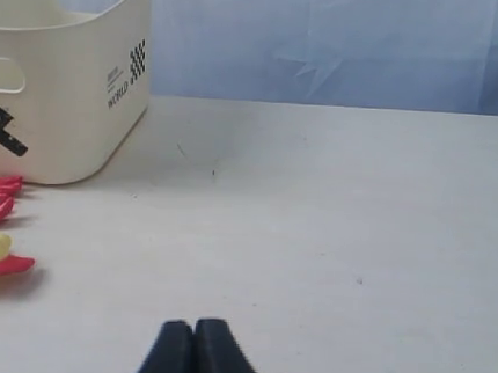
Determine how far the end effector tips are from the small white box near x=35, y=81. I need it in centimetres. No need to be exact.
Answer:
37 centimeters.
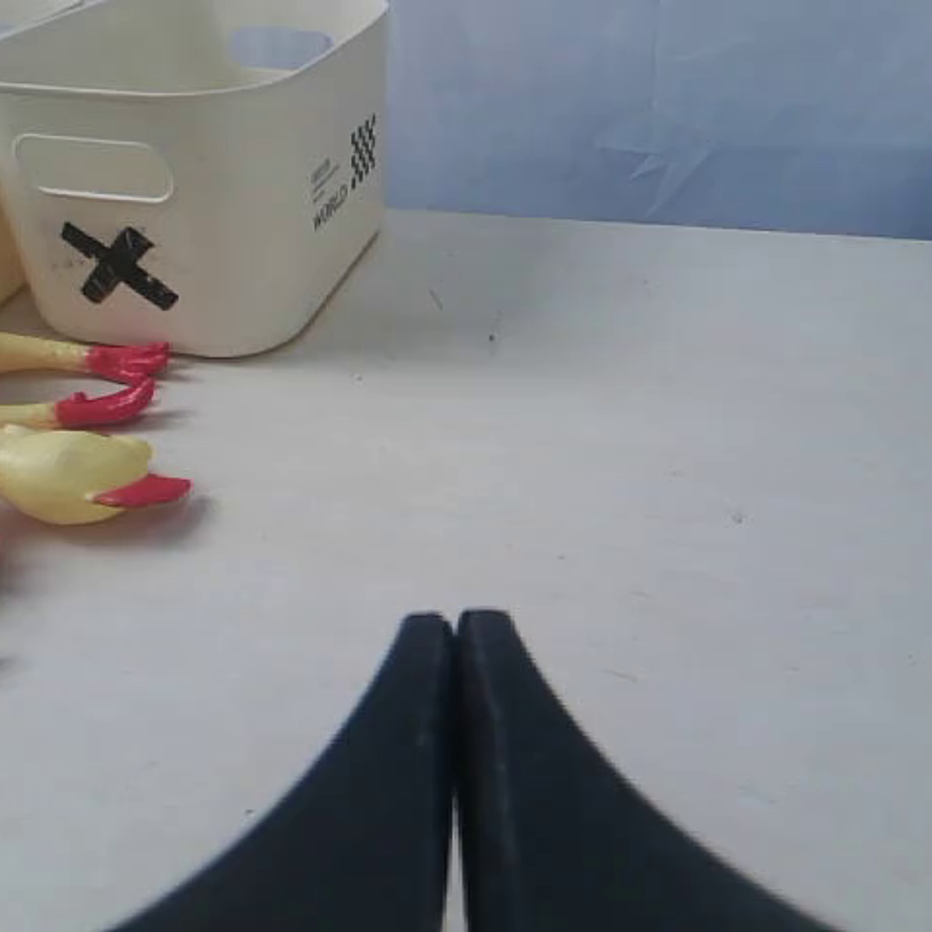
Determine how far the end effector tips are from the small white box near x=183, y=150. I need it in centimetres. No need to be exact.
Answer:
37 centimeters.
